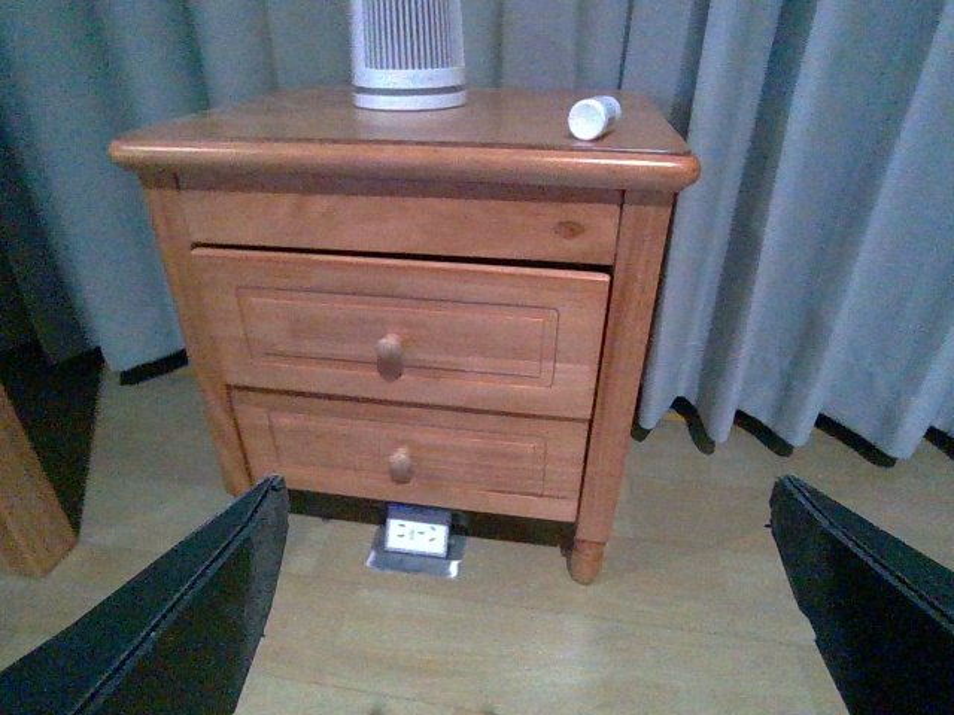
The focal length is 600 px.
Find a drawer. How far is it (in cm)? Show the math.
Pixel: (501, 338)
Edges: (208, 321), (599, 346)
Size in the image = sqrt((599 - 208)^2 + (346 - 321)^2) = 392 px
Physical size: about 37.7 cm
Distance from the camera = focal length * physical size / size in the image = 600 * 37.7 / 392 = 57.7 cm
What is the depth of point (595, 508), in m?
0.640
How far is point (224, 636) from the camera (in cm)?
7.9
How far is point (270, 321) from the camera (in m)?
0.570
